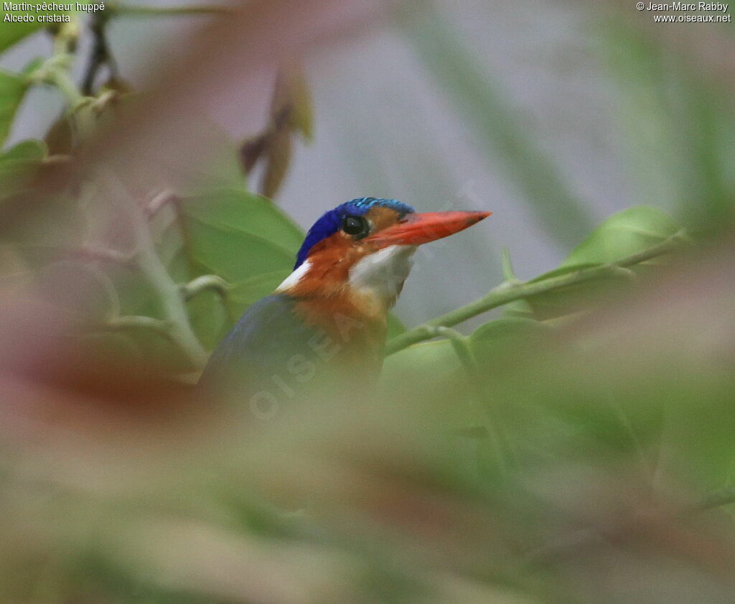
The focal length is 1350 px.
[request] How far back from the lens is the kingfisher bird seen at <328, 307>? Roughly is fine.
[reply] 34cm
